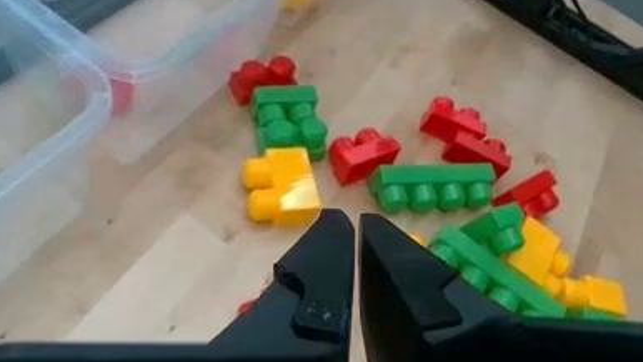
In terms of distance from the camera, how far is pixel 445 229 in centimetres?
49.5

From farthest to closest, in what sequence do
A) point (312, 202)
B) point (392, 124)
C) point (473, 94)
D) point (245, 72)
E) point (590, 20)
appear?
1. point (590, 20)
2. point (473, 94)
3. point (392, 124)
4. point (245, 72)
5. point (312, 202)

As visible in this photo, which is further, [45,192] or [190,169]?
[190,169]

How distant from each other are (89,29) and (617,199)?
1.962 feet

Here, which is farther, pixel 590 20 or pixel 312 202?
pixel 590 20

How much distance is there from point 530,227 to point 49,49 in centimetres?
43.6

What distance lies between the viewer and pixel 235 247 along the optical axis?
17.98 inches

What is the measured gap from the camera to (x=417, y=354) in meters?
0.065

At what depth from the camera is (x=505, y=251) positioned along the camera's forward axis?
0.485 m

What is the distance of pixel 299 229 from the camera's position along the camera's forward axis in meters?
0.483

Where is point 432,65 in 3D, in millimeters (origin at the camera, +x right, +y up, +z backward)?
(132, 139, -650)

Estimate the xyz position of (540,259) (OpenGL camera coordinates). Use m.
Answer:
(0.198, -0.070, -0.506)

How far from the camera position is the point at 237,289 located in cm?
43.8

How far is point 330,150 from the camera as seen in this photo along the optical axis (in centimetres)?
52.2

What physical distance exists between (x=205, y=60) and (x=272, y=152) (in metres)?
0.100

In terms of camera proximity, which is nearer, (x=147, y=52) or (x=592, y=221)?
(x=147, y=52)

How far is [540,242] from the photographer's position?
516mm

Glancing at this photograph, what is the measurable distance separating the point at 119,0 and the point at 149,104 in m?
0.204

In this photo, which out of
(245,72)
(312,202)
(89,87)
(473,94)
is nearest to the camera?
(89,87)

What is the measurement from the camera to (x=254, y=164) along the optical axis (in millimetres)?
477

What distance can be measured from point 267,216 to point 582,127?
0.427 meters

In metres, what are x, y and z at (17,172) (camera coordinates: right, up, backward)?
(-0.166, 0.004, -0.284)

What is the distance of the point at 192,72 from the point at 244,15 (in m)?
0.072
